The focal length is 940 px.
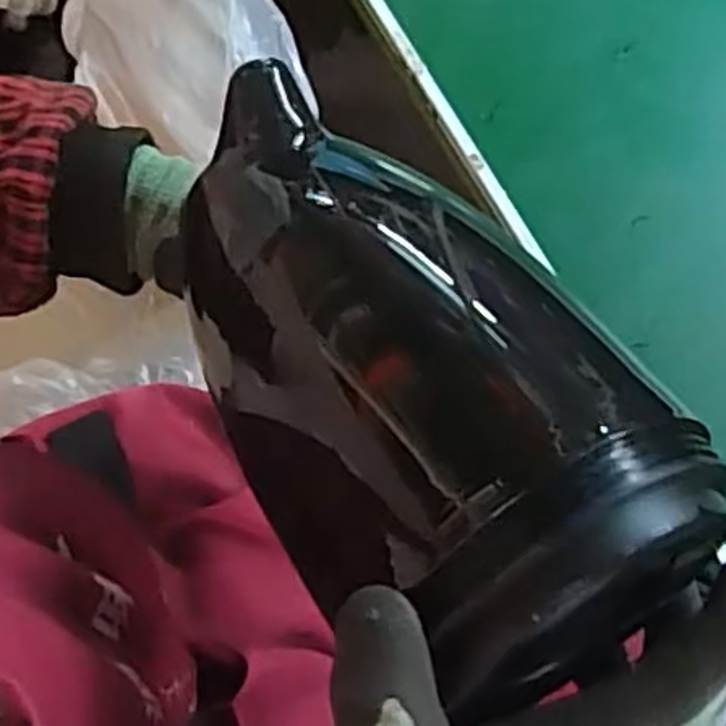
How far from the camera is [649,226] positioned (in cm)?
63.9

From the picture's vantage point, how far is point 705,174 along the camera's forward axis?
643 millimetres

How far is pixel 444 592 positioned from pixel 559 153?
0.493m

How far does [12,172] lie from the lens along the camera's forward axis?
0.381 metres

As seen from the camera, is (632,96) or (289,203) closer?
(289,203)

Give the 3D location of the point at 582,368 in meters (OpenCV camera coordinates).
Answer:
(0.069, 0.002, 0.284)

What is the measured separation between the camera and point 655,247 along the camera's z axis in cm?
63.3

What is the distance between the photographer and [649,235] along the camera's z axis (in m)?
0.637

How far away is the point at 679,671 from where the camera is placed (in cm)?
25.2

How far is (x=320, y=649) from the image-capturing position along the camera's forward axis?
19.54 inches

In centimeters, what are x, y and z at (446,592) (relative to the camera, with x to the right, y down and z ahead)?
(2.1, 5.8, 23.3)

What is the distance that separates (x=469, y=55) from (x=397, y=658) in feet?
1.841

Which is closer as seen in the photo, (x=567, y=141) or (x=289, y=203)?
(x=289, y=203)

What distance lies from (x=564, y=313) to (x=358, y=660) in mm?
130

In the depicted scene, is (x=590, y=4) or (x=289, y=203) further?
(x=590, y=4)

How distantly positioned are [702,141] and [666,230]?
0.074m

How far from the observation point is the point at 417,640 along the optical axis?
224mm

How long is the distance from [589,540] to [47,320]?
0.567 m

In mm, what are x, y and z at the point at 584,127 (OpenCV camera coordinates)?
(161, -170, 667)

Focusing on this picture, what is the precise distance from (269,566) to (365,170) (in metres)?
0.249

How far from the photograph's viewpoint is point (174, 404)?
575 mm
